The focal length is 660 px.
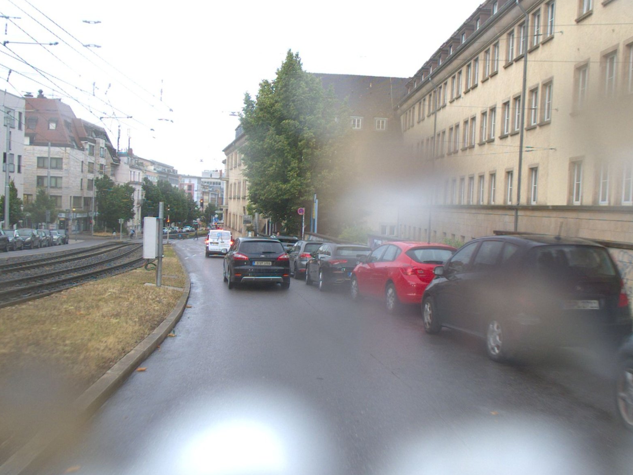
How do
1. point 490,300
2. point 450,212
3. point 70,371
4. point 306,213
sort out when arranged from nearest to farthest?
point 70,371 → point 490,300 → point 306,213 → point 450,212

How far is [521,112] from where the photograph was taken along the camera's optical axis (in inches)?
1383

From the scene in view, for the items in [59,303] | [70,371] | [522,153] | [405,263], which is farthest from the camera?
[522,153]

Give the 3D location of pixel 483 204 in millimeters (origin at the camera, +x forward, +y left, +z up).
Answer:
(40341, -10321, 1915)

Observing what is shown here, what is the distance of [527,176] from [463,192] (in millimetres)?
13371

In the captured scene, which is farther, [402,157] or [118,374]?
[402,157]

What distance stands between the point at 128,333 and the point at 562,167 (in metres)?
25.1

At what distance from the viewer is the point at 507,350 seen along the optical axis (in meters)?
8.23

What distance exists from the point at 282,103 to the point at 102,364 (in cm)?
4703

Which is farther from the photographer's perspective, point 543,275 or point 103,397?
point 543,275

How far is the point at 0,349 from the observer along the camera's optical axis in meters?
7.44

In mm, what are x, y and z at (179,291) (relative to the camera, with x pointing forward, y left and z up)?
(16407, 3407, -1274)

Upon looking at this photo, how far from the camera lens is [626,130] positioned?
78.6ft

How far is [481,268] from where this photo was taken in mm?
9334

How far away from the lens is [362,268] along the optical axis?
1579 cm

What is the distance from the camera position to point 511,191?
37.2m

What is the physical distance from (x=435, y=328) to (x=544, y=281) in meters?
3.07

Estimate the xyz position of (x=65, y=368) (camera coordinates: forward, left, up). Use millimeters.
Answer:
(6676, 2535, -1259)

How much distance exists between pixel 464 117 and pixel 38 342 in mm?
42424

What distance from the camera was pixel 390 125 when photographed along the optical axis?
243 feet

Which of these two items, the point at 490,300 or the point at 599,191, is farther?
the point at 599,191

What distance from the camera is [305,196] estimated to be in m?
45.1

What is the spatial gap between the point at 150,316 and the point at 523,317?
6129 millimetres
